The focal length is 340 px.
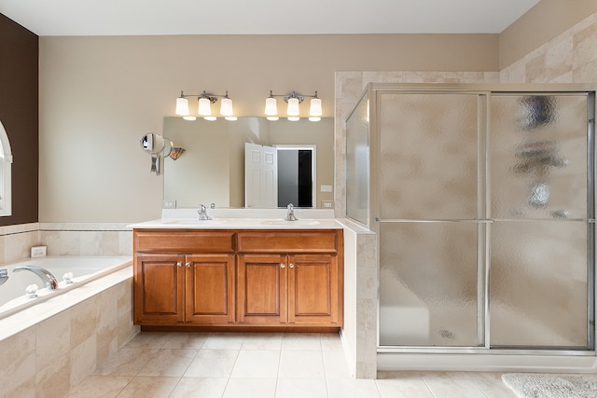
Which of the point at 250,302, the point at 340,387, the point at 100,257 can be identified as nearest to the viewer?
the point at 340,387

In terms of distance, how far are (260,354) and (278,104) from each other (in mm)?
2129

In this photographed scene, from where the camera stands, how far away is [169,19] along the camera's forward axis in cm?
290

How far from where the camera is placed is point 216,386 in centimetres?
196

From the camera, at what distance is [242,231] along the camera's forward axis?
2.60 meters

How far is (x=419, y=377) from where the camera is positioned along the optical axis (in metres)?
2.06

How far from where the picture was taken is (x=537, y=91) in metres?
2.05

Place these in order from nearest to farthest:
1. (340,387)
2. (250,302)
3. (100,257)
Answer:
(340,387)
(250,302)
(100,257)

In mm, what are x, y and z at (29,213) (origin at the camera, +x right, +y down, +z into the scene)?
(-2428, 135, 3082)

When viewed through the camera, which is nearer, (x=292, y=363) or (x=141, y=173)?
(x=292, y=363)

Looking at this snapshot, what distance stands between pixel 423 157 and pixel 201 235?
167 centimetres

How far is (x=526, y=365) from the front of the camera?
2.10 meters

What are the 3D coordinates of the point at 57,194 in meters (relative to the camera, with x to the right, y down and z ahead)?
(-2.24, -0.04, 3.18)

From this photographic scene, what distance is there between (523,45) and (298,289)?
270 cm

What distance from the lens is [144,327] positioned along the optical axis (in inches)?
107

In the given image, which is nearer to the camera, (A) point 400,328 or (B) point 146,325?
(A) point 400,328

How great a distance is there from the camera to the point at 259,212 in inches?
125

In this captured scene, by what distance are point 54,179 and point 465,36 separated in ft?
13.3

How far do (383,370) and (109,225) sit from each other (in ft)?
8.74

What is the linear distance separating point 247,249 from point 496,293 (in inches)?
66.5

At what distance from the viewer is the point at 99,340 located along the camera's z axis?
2.18m

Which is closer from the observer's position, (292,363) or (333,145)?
(292,363)

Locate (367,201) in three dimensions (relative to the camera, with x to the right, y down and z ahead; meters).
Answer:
(0.43, 0.02, 2.10)
